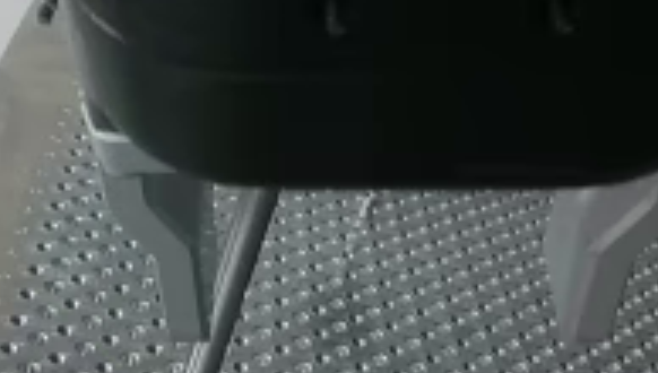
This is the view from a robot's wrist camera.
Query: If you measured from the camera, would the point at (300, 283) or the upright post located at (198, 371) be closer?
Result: the upright post located at (198, 371)
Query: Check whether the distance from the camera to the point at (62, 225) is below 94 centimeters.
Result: yes
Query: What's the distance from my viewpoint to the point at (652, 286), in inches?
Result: 26 inches
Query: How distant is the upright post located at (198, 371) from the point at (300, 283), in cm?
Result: 20 centimeters
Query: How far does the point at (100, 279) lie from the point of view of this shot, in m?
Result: 0.49 meters
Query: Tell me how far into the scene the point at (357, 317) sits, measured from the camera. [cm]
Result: 53 centimeters
